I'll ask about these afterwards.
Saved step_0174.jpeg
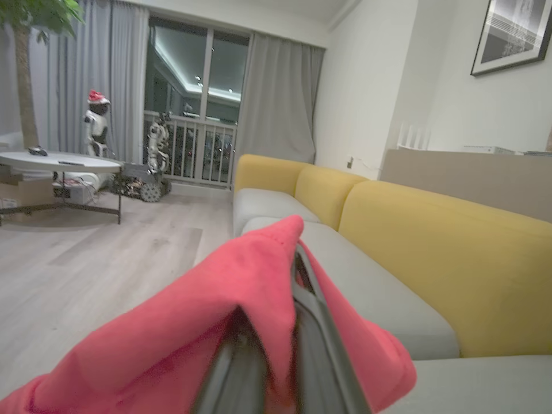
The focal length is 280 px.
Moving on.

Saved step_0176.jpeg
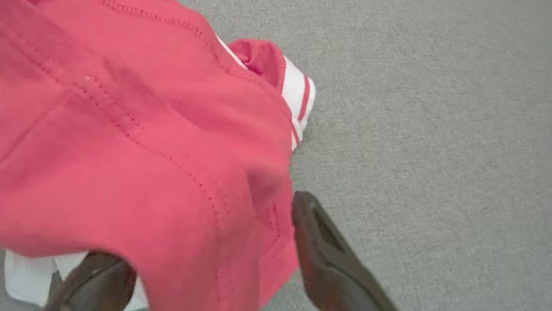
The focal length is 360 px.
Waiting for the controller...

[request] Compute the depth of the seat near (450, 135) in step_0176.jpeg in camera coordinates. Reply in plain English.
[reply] Approximately 1.3 feet.
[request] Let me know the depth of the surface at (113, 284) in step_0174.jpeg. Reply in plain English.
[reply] Close to 4.5 feet.
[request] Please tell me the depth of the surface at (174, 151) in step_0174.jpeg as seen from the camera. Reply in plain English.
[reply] It's 12.0 feet away.
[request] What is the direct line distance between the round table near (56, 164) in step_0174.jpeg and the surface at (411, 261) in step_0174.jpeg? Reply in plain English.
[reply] Best guess: 7.0 feet.
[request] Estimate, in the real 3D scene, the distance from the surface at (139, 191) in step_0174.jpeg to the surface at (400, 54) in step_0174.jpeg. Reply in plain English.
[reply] About 8.9 feet.
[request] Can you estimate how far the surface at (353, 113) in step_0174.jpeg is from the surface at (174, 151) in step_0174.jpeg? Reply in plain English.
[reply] The distance is about 7.4 feet.
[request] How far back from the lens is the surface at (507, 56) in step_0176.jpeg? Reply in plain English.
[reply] It's 1.6 feet away.
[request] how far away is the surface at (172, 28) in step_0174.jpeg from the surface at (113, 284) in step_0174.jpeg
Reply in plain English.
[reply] My estimate is 11.1 feet.
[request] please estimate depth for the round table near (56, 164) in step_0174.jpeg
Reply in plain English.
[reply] Close to 6.0 feet.
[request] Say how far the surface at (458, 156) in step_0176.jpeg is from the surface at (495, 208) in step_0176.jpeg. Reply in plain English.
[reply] It comes to 0.2 feet.
